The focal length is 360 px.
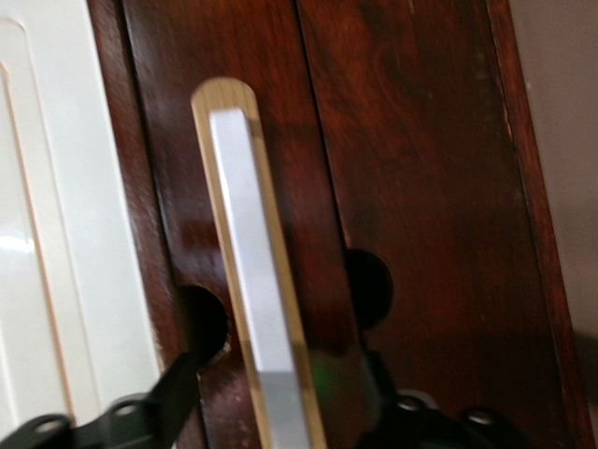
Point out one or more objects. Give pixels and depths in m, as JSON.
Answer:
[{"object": "handle", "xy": [253, 280], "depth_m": 0.140}]

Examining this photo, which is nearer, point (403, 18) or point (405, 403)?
point (405, 403)

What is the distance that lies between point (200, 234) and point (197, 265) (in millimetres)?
14

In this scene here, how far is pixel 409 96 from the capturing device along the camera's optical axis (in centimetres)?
17.6

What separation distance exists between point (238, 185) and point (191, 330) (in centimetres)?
7.5

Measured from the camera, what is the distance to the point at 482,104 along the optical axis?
17.9cm

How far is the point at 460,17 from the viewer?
178mm

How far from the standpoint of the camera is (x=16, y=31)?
0.159 m

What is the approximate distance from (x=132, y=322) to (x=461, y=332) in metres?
0.158

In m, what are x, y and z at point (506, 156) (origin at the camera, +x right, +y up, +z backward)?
(0.103, 0.037, -0.181)

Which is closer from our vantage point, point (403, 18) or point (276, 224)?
point (276, 224)

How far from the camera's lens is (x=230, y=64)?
6.56 inches

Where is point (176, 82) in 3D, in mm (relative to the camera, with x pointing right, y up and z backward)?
(-57, 67, -165)

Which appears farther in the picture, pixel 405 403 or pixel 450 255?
pixel 450 255

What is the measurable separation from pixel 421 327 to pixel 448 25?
0.149m

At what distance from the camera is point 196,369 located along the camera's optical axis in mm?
160

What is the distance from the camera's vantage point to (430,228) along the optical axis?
0.581 feet

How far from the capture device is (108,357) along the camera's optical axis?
164 mm
